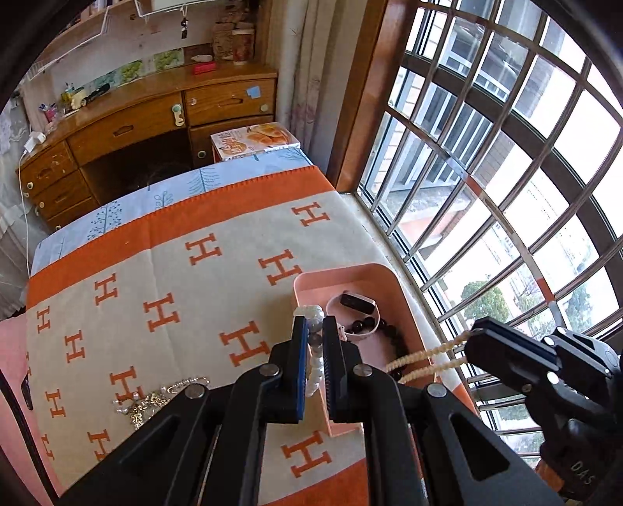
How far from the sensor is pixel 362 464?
197 mm

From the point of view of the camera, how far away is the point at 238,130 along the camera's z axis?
0.671 metres

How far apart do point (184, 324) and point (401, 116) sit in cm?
72.4

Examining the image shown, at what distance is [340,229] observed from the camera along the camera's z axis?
0.367 m

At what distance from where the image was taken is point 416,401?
0.214 feet

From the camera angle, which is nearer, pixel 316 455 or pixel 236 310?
pixel 316 455

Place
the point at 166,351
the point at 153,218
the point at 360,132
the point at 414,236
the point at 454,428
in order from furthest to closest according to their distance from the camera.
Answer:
the point at 414,236
the point at 360,132
the point at 153,218
the point at 166,351
the point at 454,428

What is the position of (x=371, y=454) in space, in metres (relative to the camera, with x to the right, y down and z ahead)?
(0.016, 0.050, 0.047)

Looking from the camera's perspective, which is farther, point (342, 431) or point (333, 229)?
point (333, 229)

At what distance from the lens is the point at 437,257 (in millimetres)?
651

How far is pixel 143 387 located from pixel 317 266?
0.282m

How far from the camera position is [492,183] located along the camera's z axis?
1.324ft

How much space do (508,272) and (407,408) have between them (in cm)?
54.4

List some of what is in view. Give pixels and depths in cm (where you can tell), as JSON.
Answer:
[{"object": "white watch", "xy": [356, 302], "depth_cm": 28.4}, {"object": "long pearl necklace", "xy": [413, 357]}, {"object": "blanket", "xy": [163, 280], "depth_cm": 28.2}]

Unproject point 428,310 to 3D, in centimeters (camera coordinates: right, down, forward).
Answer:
(37.9, 14.7, 68.9)

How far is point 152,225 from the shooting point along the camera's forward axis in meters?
0.325

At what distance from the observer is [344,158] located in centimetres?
77.5

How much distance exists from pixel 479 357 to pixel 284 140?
72.8cm
